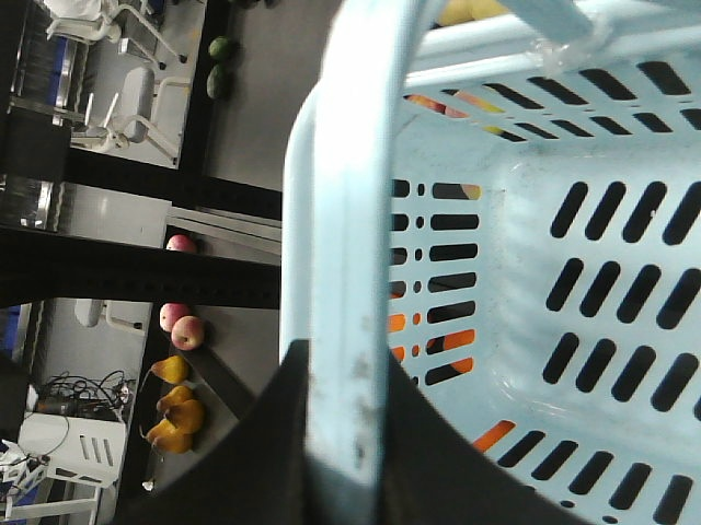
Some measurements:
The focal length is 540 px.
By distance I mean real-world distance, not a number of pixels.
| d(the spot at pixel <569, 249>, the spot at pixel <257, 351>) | 919 mm |
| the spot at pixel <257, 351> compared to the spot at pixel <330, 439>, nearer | the spot at pixel <330, 439> |
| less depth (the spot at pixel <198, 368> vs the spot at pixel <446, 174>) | the spot at pixel <446, 174> |
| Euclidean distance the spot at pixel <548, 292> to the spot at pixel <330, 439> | 247 mm |
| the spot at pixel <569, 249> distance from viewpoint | 292 mm |
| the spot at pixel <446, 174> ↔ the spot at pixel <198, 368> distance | 1084 mm |
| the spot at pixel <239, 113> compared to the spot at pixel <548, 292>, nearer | the spot at pixel <548, 292> |
